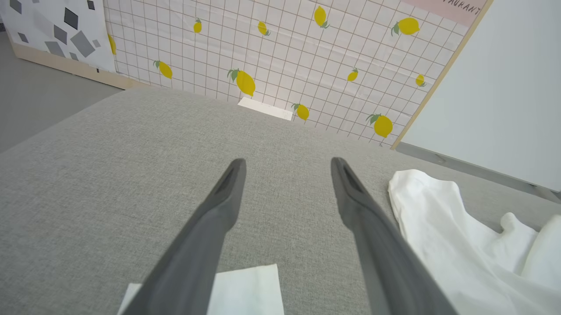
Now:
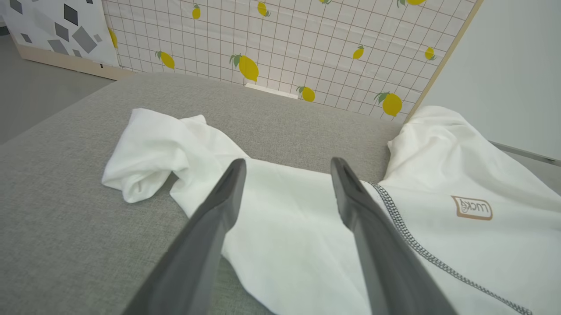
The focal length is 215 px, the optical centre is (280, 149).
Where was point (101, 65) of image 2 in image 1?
[97, 70]
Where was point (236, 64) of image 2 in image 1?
[233, 79]
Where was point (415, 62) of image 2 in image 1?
[406, 87]
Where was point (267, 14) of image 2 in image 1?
[267, 33]
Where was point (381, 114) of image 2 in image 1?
[372, 135]
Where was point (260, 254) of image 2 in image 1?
[250, 287]
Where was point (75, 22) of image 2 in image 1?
[75, 26]
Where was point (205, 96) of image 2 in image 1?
[203, 117]
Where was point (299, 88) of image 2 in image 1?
[294, 105]
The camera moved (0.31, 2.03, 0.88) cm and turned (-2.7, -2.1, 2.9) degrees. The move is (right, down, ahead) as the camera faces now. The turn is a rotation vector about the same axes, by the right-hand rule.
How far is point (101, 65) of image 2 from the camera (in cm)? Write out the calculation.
In image 1: (97, 70)
Lens distortion: too large to triangulate
Depth by eye: about 93.4 cm
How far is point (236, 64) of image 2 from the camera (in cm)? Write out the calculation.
In image 1: (233, 79)
Lens distortion: small
Without the rotation = (233, 79) rotated by (2.7, 2.1, -2.9) degrees = (237, 71)
Shift in y = 71 - 64 = 7 px, too small to triangulate
Depth by eye: about 84.7 cm
